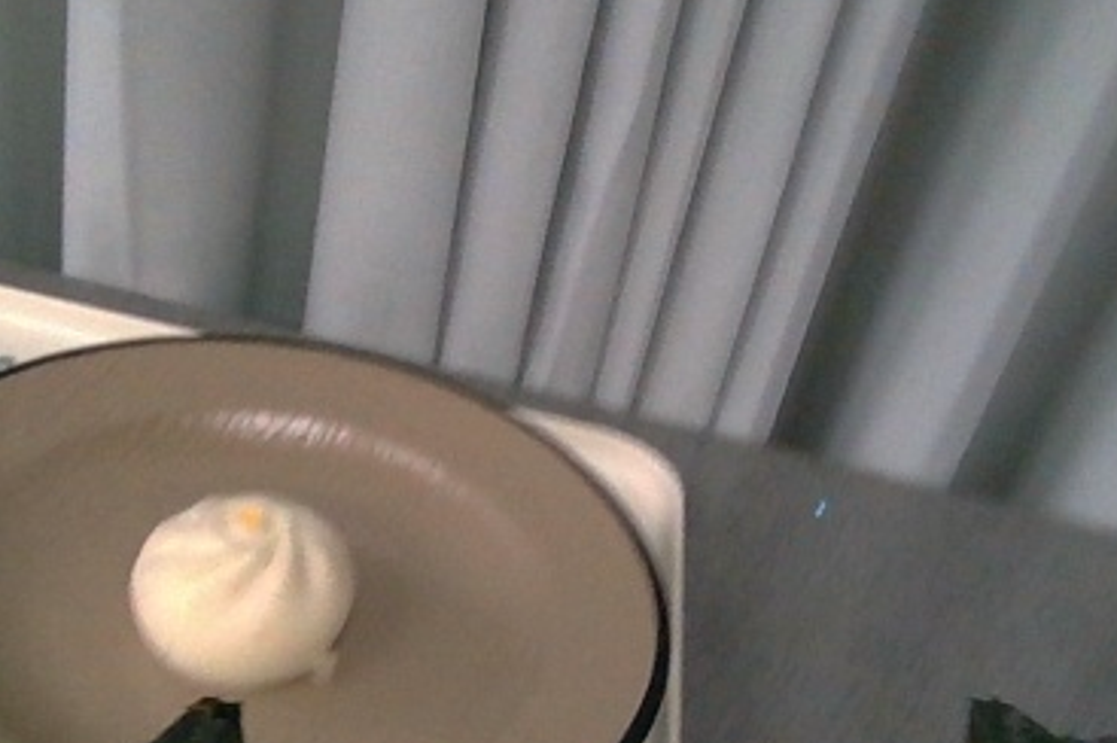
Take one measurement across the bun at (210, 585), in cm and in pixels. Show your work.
Real size ≈ 5.7 cm
Opposite edges: (135, 563), (345, 626)
Size in the image = √((345 − 135)² + (626 − 563)²) = 219 px
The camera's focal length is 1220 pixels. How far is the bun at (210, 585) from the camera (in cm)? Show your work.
Depth = focal length × real size / size in the image = 1220 × 5.7 / 219 = 31.8 cm
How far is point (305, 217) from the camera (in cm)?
52.5
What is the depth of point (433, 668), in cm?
34.7
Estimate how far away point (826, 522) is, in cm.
49.8
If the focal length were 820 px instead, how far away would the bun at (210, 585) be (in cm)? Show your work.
Depth = focal length × real size / size in the image = 820 × 5.7 / 219 = 21.3 cm
